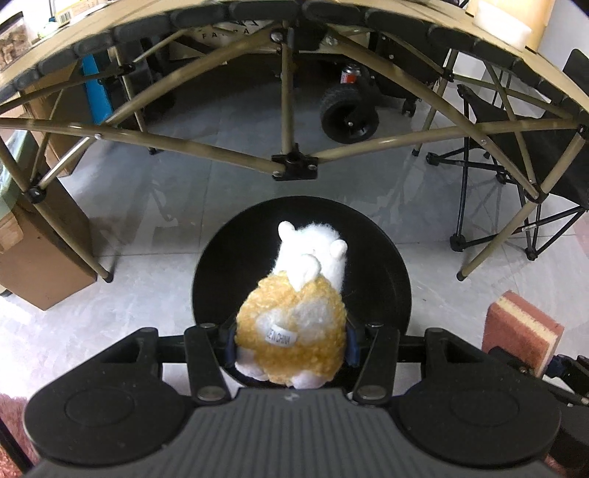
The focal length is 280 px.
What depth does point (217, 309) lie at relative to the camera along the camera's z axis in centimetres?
27.4

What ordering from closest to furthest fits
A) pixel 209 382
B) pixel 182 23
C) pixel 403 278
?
pixel 209 382, pixel 182 23, pixel 403 278

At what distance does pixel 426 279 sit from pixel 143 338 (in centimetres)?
60.6

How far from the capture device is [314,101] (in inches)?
35.91

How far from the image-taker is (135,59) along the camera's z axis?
1.587ft

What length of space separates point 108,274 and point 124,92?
52.4cm

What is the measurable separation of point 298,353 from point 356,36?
741mm

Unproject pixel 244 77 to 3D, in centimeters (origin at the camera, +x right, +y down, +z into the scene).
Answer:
(-20.9, -72.5, 101.3)

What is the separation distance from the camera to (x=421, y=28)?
89mm

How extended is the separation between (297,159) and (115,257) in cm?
53.4

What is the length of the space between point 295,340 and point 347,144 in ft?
2.579

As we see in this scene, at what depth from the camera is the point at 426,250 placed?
611 mm

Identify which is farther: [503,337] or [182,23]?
[503,337]

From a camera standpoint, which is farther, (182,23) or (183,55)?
(183,55)

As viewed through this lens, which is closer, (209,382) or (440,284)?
(209,382)

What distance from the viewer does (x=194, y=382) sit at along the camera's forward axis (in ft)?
0.208

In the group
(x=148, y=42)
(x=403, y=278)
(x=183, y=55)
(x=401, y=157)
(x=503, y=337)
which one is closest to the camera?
(x=503, y=337)

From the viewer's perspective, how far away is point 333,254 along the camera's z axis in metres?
0.168

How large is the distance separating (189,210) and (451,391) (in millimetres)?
670

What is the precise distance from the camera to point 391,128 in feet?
2.804

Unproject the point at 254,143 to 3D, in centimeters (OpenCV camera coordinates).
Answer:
(-11.4, -30.2, 77.3)

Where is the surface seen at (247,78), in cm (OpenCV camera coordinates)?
(-19.4, -71.2, 100.6)

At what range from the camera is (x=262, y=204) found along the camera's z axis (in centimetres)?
30.7
